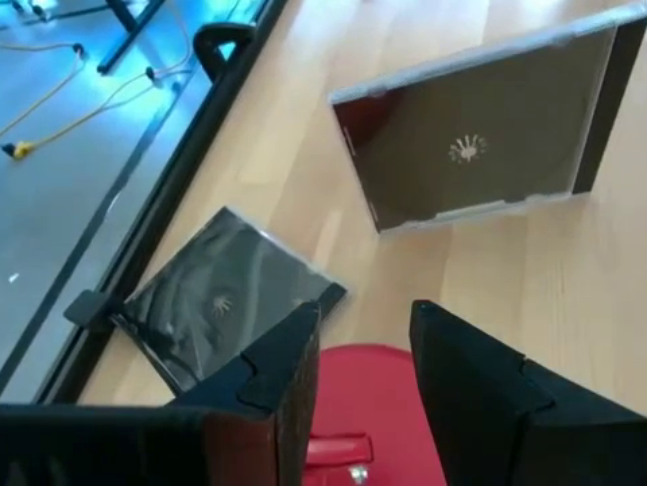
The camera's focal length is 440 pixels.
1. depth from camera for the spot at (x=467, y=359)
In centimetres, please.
about 7.3cm
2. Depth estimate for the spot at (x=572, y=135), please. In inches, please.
about 9.9in
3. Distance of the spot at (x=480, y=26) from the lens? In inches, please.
about 16.7in
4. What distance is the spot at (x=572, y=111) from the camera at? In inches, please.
about 9.2in
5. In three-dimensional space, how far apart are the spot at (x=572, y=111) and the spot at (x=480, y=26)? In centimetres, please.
about 23.4cm
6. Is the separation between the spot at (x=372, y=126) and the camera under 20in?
yes
